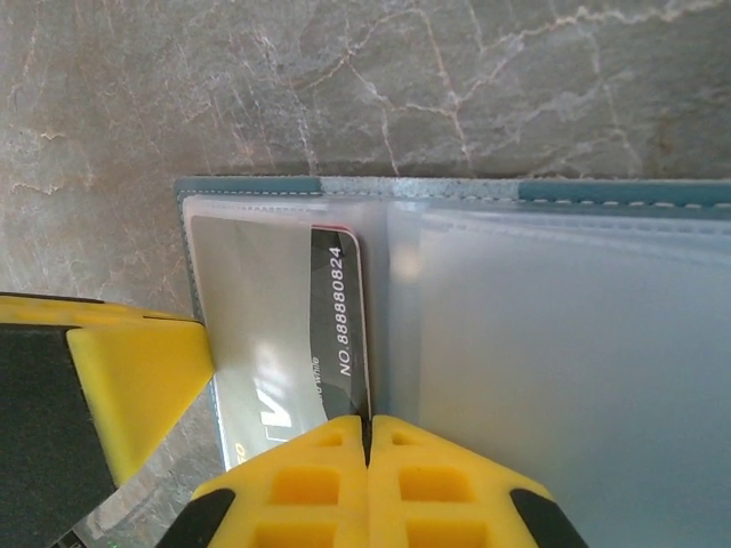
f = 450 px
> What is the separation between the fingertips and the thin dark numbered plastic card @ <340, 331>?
Roughly 24 millimetres.
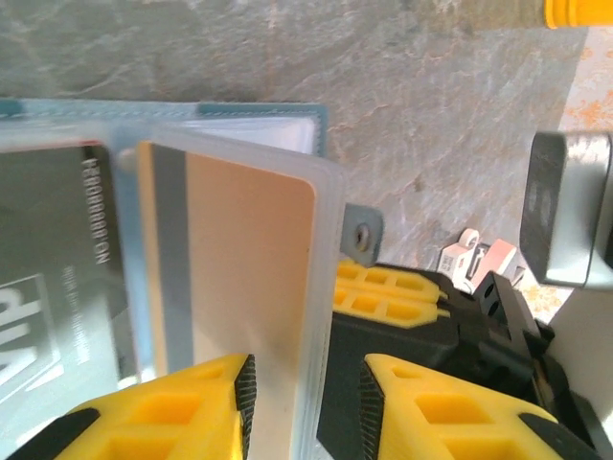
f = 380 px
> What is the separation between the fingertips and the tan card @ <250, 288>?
Roughly 27 millimetres.
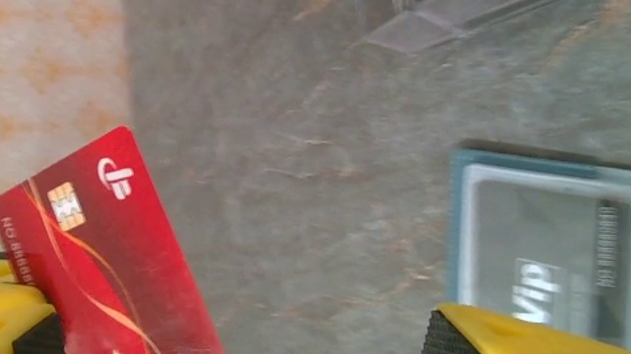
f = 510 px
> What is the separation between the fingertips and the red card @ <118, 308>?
Roughly 42 millimetres.
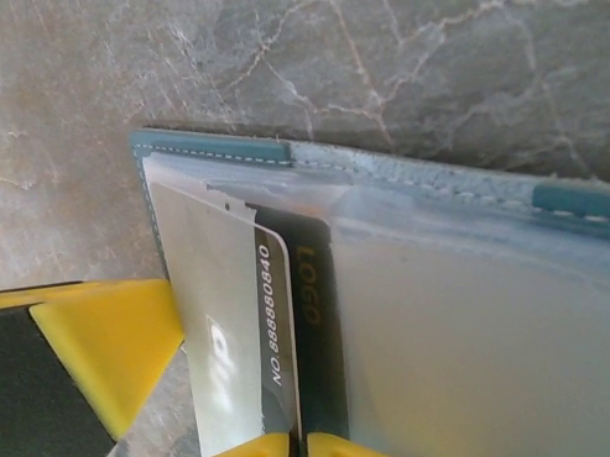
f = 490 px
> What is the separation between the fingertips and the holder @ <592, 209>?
Roughly 67 millimetres.
